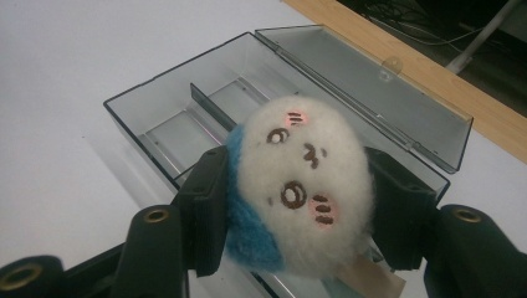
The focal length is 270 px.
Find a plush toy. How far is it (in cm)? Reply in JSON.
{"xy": [301, 195], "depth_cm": 7.2}
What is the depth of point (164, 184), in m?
0.189
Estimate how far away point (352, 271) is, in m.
0.074
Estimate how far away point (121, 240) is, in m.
0.165
